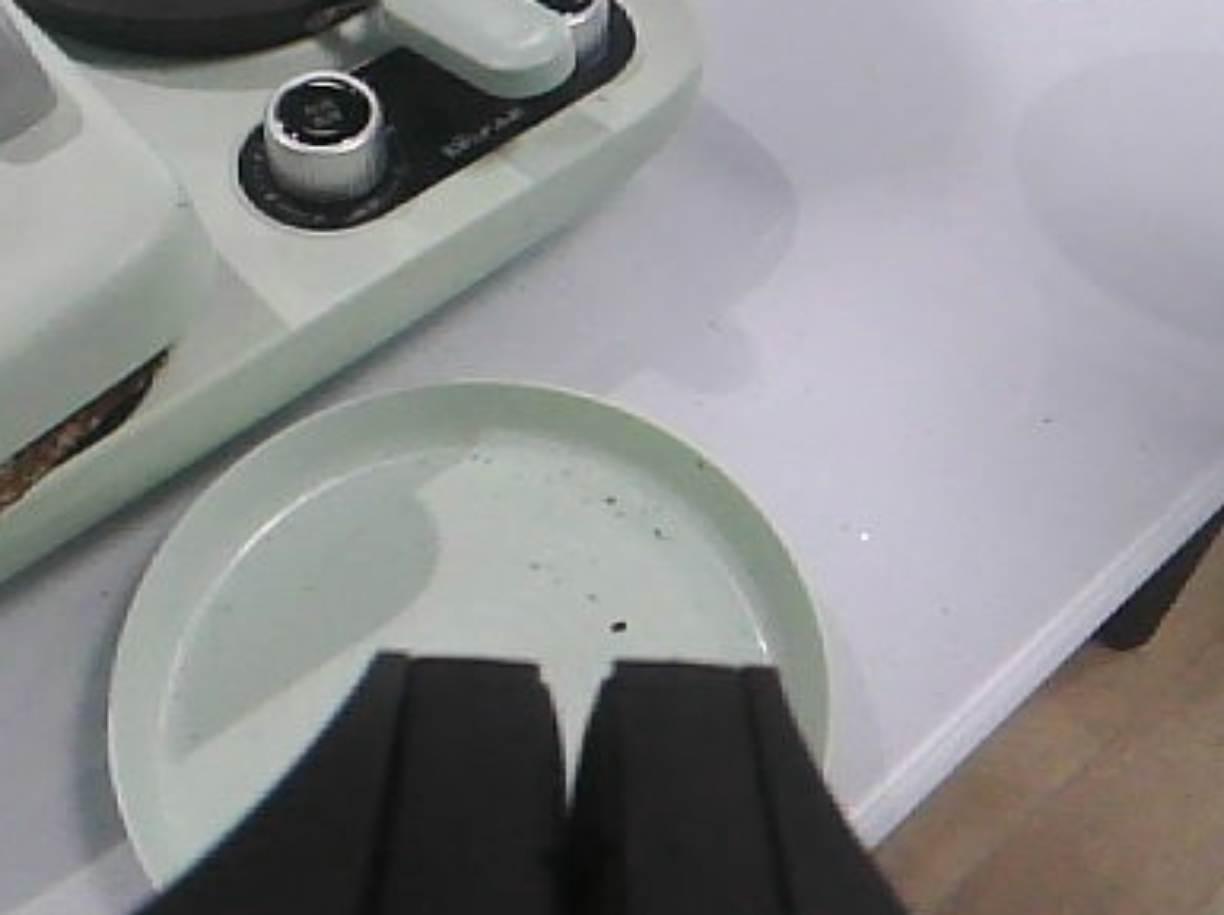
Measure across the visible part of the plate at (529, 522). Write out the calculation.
True span ≈ 18.0 cm
Opposite edges: (117, 668), (778, 539)
Span in pixels = sqrt((778 - 117)^2 + (668 - 539)^2) = 673 px
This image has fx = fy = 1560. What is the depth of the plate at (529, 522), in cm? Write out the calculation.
Depth = focal length * true span / span in pixels = 1560 * 18.0 / 673 = 41.7 cm
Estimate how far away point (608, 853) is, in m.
0.091
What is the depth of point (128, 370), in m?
0.378
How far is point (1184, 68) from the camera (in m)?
0.571
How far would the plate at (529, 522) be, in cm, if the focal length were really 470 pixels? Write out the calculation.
Depth = focal length * true span / span in pixels = 470 * 18.0 / 673 = 12.6 cm
